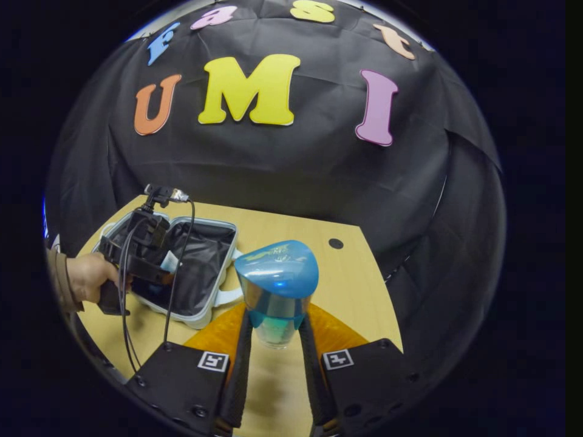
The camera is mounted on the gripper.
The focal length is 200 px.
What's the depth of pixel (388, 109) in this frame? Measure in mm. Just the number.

573

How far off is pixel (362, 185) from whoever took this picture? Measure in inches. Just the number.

30

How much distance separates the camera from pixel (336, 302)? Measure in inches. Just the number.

18

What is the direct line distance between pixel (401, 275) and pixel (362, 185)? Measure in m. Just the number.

0.67

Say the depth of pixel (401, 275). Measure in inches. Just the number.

39

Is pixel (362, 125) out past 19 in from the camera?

Yes

